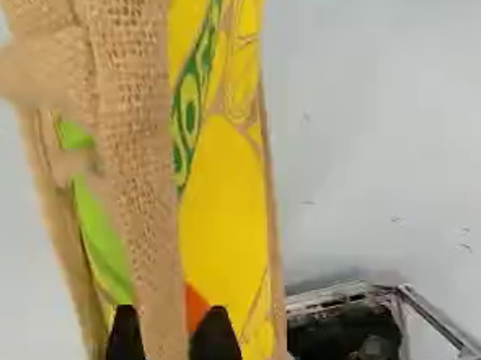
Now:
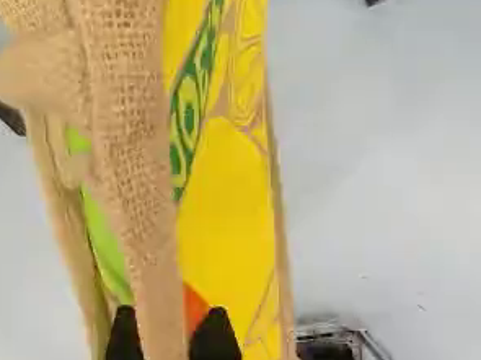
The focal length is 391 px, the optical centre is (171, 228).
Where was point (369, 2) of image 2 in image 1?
out of view
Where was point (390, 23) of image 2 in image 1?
out of view
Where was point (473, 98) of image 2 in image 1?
out of view
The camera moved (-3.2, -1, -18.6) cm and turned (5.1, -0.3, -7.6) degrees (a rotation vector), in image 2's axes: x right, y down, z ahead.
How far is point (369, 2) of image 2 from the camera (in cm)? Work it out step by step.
Match in image 1: out of view, so can't triangulate
Depth ≈ 80.3 cm
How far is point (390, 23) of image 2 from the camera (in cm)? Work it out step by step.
Match in image 1: out of view, so can't triangulate
Depth ≈ 81.9 cm
